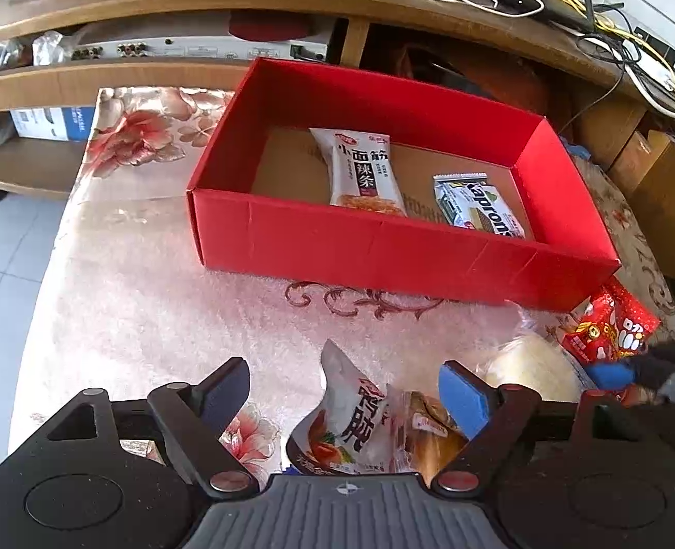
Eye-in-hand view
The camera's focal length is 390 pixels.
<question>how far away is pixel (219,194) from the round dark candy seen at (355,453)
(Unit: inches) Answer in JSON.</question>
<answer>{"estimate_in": null}</answer>
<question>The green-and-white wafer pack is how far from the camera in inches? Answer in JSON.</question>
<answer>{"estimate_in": 12}</answer>
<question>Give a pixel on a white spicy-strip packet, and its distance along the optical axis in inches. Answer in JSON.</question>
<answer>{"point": [363, 172], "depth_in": 12}</answer>
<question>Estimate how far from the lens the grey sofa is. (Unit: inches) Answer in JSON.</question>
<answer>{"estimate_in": null}</answer>
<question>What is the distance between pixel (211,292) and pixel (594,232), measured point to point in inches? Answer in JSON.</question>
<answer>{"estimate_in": 11}</answer>
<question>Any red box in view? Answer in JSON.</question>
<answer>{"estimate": true}</answer>
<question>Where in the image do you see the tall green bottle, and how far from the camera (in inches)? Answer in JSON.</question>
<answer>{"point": null, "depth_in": null}</answer>
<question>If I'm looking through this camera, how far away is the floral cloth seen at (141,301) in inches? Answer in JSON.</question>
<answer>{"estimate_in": 9}</answer>
